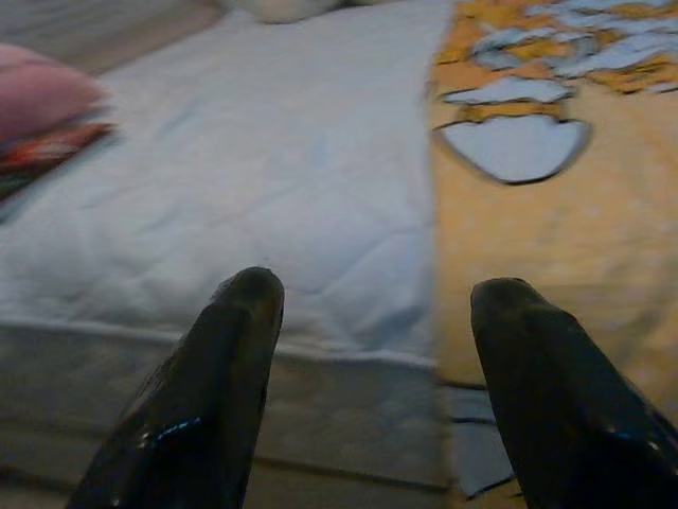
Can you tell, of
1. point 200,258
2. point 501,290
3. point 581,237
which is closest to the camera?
point 501,290

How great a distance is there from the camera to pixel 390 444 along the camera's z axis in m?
0.420

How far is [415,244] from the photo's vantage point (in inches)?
14.11

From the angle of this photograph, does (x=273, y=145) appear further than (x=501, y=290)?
Yes

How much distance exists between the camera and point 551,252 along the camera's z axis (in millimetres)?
316

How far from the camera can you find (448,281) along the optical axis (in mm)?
339

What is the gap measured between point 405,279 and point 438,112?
0.812 ft

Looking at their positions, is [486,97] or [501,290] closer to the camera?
[501,290]

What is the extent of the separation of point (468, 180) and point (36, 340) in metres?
0.469

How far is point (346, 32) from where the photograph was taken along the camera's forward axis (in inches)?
37.56

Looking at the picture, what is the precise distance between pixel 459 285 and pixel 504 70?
1.209 ft

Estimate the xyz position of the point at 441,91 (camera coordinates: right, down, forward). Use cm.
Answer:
(12.6, -20.9, 54.3)

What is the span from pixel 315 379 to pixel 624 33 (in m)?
0.663

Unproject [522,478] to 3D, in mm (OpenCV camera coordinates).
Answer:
(32, 38, 75)

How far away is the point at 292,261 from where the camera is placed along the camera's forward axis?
0.376m

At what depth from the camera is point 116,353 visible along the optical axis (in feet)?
1.432

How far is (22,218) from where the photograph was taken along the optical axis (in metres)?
0.475

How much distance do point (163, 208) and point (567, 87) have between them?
0.456 m

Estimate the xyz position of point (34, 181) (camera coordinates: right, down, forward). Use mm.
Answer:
(-367, -90, 514)

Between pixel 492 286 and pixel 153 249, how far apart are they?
384mm

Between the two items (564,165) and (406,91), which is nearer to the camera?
(564,165)

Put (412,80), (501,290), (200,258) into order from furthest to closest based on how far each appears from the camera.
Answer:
(412,80)
(200,258)
(501,290)

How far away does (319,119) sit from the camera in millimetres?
555
